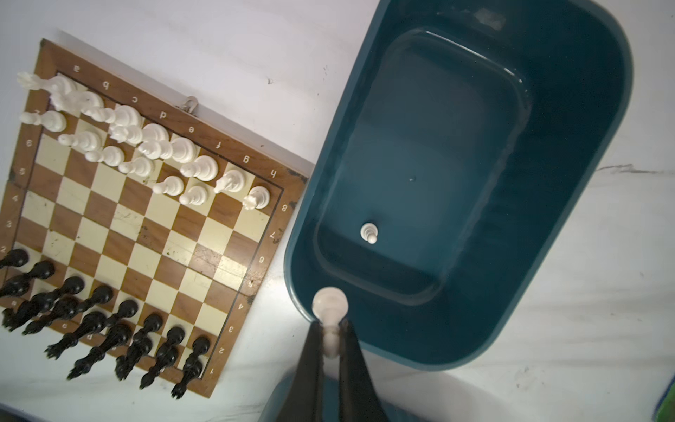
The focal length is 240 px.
What distance is there between the tub near 570,182 and the surface at 451,229? About 87 millimeters.
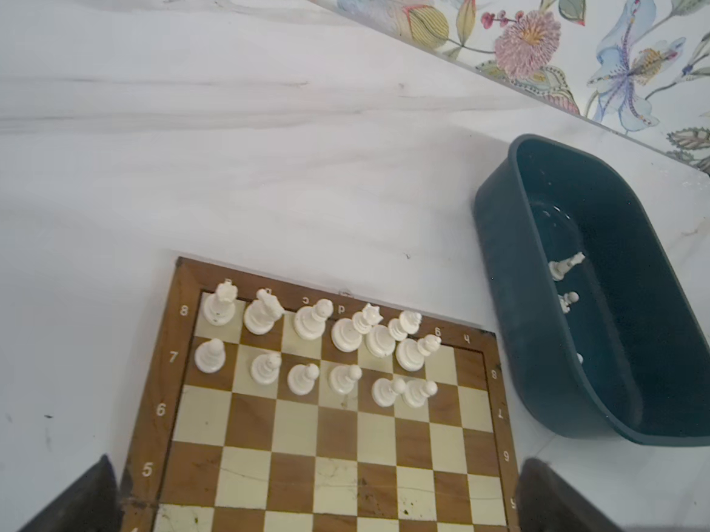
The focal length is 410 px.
What distance is there between the board near 329,497 and the surface at 707,231? About 673 millimeters.
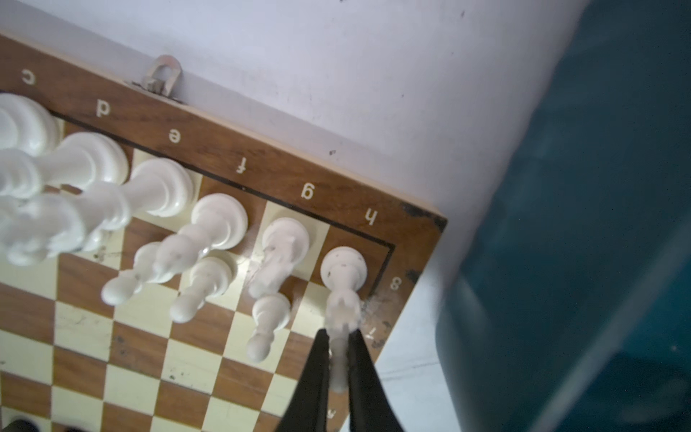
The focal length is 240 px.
What distance is there between the surface at 567,128 and the corner rook near 344,267? About 78 millimeters.
